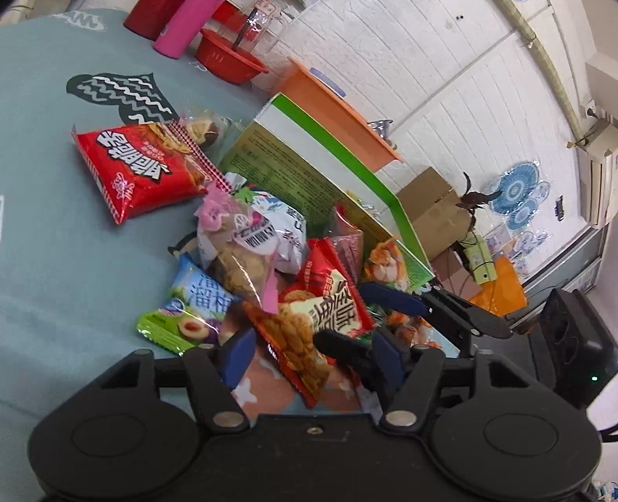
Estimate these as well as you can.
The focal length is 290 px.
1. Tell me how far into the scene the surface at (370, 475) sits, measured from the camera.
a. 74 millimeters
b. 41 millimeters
b
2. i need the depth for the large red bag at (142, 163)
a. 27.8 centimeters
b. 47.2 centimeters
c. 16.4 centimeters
c
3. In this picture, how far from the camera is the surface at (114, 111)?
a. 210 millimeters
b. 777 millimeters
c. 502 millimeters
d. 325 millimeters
a
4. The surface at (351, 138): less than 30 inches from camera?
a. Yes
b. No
a
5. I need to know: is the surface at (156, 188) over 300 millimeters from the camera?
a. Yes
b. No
b
